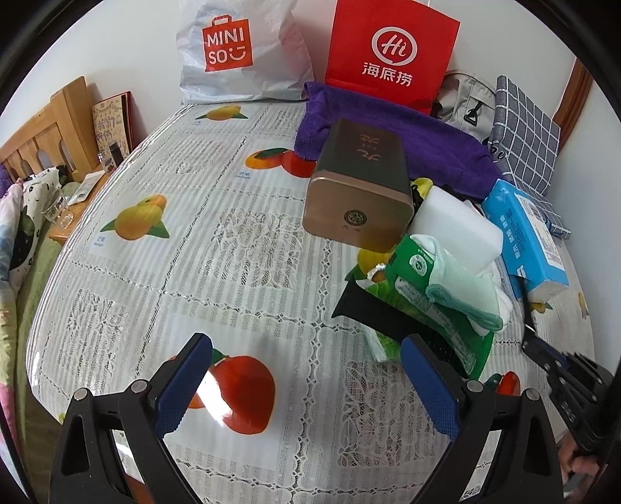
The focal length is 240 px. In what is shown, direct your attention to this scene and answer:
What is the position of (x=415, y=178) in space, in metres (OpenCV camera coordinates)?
(0.136, -0.115, 0.263)

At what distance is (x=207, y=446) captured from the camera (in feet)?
0.372

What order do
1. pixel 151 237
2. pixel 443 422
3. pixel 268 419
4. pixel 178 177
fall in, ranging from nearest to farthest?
pixel 443 422 < pixel 268 419 < pixel 151 237 < pixel 178 177

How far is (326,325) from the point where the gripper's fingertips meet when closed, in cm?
4.0

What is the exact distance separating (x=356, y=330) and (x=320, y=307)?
31 mm

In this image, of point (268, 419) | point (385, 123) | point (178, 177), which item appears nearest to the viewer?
point (268, 419)

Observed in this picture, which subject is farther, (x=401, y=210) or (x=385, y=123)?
(x=385, y=123)

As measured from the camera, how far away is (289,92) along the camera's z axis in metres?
0.337

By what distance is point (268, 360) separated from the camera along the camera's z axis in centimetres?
15.0

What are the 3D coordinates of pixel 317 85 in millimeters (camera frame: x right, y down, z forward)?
(18, -322, 326)

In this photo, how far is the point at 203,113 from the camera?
317 mm

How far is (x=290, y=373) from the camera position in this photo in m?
0.147

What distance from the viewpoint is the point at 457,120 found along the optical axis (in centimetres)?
35.9

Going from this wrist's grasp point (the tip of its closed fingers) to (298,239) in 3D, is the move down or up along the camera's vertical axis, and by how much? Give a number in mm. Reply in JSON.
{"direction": "up", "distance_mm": 61}

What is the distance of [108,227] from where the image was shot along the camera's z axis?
184mm

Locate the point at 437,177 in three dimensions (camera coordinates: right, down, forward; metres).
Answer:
(0.165, -0.117, 0.254)

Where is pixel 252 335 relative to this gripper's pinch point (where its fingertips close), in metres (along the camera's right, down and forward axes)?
(-0.037, 0.011, 0.027)

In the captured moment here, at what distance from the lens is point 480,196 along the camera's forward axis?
260mm

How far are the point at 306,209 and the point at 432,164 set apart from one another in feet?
0.613

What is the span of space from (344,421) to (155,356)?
0.454 feet

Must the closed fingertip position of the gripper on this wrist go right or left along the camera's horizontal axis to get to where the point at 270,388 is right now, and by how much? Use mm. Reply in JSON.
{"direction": "left", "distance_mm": 23}

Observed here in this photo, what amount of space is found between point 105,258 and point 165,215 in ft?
0.247

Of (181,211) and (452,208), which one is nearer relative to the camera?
(452,208)

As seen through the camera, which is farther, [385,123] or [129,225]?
[385,123]

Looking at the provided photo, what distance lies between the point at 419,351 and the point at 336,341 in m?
0.078

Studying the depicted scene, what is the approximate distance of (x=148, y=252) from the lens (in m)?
0.178

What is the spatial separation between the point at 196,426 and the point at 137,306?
10.2 centimetres
